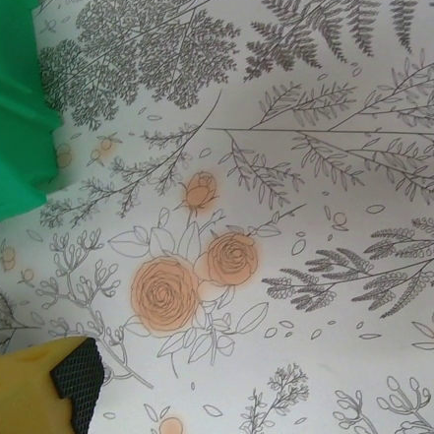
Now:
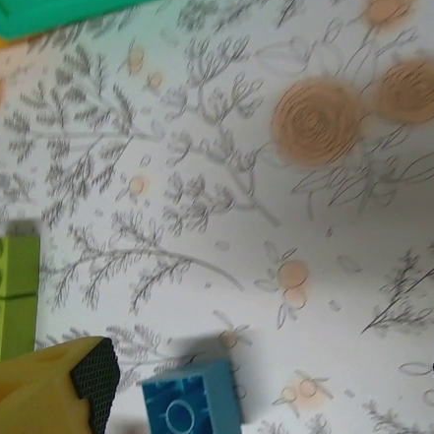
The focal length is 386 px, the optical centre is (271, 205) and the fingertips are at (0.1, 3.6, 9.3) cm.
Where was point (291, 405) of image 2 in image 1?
out of view
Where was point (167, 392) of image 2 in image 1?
out of view
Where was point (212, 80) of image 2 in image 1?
[76, 268]
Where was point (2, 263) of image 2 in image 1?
out of view
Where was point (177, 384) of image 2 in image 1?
out of view
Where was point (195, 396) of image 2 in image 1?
out of view
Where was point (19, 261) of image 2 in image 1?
out of view
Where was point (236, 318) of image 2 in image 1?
out of view
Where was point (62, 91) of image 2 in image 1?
out of view
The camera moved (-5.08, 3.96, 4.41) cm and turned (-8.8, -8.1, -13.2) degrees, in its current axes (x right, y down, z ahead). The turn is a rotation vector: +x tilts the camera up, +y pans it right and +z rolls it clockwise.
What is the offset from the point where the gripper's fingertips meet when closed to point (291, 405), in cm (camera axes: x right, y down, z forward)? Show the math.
Same point in image 1: out of view, so can't triangulate
Estimated depth ~ 15.8 cm
Right of the camera = (x - centre x) * depth / focal length = (291 - 271) * 15.8 / 386 = 0.8 cm
Down from the camera = (y - centre y) * depth / focal length = (405 - 205) * 15.8 / 386 = 8.2 cm
From the fingertips = (right, down, depth) - fingertips = (0.8, 8.2, 15.8) - (0.1, 3.6, 9.3) = (0.7, 4.6, 6.5) cm
If I closed now, would that point be between the fingertips? no
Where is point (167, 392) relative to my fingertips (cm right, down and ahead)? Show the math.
Same point in image 1: out of view, so can't triangulate
Estimated depth ~ 16.3 cm
Right of the camera = (x - centre x) * depth / focal length = (167 - 271) * 16.3 / 386 = -4.4 cm
Down from the camera = (y - centre y) * depth / focal length = (392 - 205) * 16.3 / 386 = 7.9 cm
From the fingertips = (right, down, depth) - fingertips = (-4.4, 7.9, 16.3) - (0.1, 3.6, 9.3) = (-4.5, 4.3, 7.0) cm
If I closed now, would that point be between the fingertips? no
